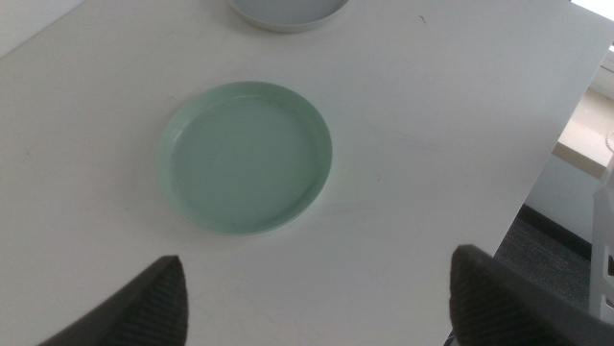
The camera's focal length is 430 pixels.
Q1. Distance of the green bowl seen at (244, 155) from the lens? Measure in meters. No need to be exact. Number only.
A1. 0.50

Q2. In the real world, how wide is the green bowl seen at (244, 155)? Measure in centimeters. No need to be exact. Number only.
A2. 19

